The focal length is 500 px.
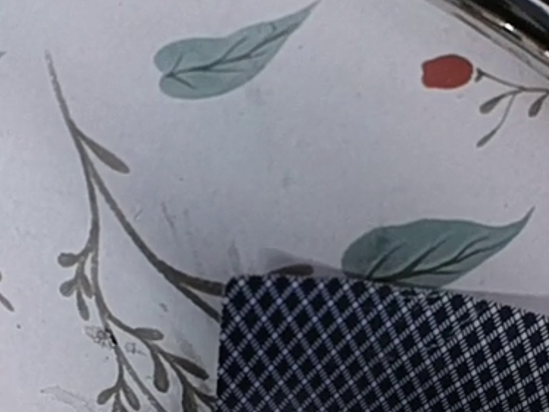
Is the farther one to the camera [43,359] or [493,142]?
[43,359]

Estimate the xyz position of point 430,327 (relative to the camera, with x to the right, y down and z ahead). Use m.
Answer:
(0.025, 0.020, 0.077)

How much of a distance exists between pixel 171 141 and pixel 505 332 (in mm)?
63

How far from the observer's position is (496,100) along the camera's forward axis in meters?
0.072

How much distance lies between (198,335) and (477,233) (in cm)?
5.1

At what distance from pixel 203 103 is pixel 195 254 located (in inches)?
0.98

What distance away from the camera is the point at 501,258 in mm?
77

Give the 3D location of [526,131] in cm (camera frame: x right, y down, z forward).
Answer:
(4.0, -1.2, 7.2)

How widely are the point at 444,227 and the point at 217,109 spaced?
0.133 ft

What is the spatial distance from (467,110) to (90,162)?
0.205 ft

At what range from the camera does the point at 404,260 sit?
0.260ft

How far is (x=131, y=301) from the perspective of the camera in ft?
0.286

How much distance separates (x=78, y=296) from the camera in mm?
89

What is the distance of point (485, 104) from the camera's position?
7.2cm

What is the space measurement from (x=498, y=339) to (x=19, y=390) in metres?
0.098

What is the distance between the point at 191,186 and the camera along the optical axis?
8.1 centimetres

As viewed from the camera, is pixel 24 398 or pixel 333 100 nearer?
pixel 333 100

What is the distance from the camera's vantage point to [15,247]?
3.47 inches

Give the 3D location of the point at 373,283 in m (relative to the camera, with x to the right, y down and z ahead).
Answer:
(0.016, 0.013, 0.081)

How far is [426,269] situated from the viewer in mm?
79
